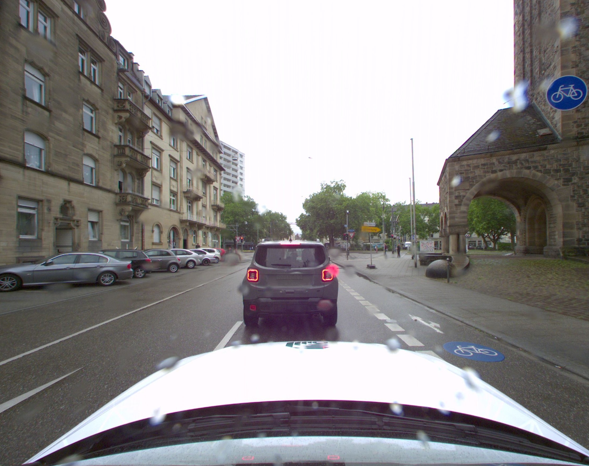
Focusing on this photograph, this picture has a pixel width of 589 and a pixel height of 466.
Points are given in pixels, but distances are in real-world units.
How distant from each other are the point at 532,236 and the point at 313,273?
21.2 metres

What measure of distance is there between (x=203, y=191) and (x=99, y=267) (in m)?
30.0

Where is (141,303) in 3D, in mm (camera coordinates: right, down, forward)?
(-4335, 1988, 7347)

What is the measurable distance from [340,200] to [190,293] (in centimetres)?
6639

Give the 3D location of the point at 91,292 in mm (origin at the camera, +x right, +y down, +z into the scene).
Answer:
(-7458, 2173, 9604)

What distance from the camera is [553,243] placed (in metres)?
14.5

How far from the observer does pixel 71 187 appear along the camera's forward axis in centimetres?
1669

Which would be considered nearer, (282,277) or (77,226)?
(282,277)

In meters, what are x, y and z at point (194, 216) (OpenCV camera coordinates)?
(-13.59, -2.14, 35.71)

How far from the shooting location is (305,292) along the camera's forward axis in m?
4.42

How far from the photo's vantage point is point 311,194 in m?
78.5

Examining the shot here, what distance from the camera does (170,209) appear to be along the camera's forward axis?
1134 inches

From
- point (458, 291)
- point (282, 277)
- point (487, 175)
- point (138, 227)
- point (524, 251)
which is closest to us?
point (282, 277)

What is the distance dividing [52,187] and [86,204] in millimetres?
2443

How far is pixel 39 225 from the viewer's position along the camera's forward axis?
14745mm

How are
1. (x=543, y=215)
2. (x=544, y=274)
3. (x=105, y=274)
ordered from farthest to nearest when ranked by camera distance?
1. (x=543, y=215)
2. (x=105, y=274)
3. (x=544, y=274)

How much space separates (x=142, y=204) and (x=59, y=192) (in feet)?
21.6

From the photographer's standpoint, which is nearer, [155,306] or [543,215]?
[155,306]

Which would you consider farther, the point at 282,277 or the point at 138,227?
the point at 138,227

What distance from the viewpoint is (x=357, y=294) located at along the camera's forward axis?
8098 mm

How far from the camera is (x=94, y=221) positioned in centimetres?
1882

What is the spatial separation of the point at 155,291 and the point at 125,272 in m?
2.98

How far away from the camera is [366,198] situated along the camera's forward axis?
76.9 m
